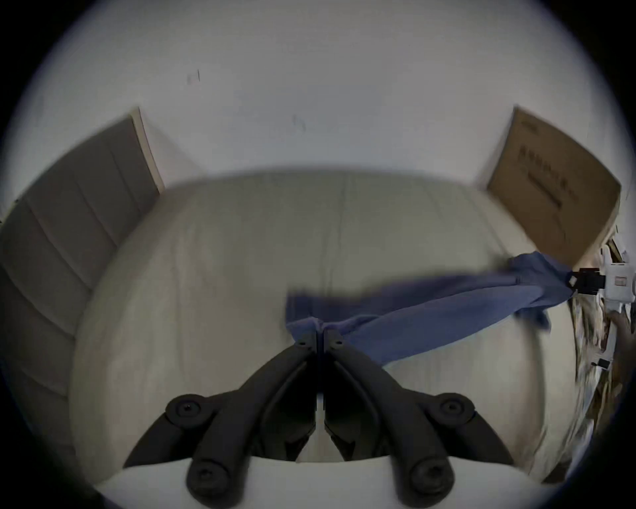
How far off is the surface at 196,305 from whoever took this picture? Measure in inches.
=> 9.9 in
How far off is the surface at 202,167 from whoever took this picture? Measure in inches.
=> 23.3 in
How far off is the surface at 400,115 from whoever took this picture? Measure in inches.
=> 19.5 in
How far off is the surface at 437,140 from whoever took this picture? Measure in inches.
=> 21.8 in
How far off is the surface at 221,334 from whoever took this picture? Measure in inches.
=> 8.8 in
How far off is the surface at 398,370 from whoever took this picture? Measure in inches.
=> 7.9 in
